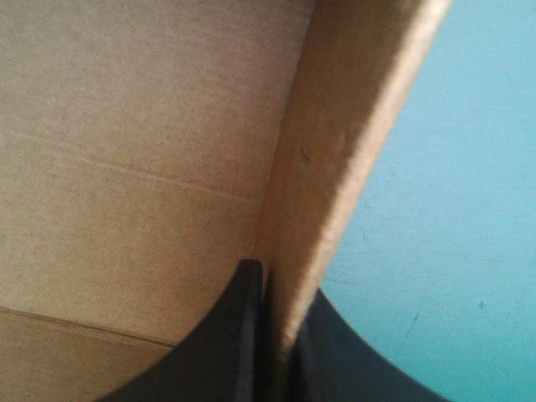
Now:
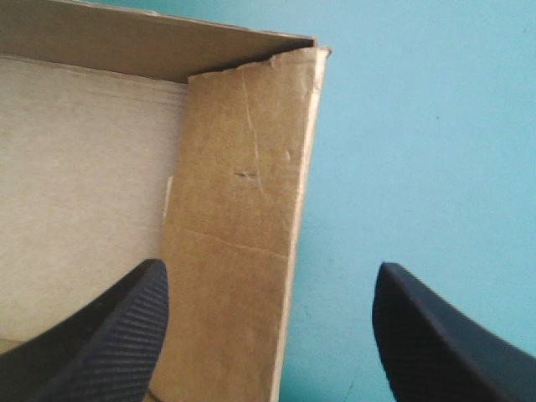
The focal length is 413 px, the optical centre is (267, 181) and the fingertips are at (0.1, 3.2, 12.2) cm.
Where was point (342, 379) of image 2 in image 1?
[406, 309]
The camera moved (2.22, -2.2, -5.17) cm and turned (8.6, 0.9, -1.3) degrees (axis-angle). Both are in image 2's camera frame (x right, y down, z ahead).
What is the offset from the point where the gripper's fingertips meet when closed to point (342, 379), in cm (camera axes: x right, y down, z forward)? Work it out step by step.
Same point in image 1: (406, 309)
Lens distortion: small
Corrected for the turn = (406, 309) rotated by (-8.6, -0.9, 1.3) degrees = (403, 383)
Shift in x = 403 - 342 = 61 px
Pixels from centre = 403 - 267 = 136 px
Depth = (focal length * move right - pixels from centre * move ahead) / shift = (413 * 2.22 - 136 * (-5.17)) / 61 = (916.86 - (-703.12)) / 61 = 1619.98 / 61 = 26.6 cm
Right of the camera ≈ 4.8 cm
Down from the camera ≈ 12.6 cm
Offset = (right, down, depth) - fingertips = (4.8, 12.6, 26.6) - (0.1, 3.2, 12.2) = (4.7, 9.4, 14.4) cm
Would closing now pinch that exact spot? no
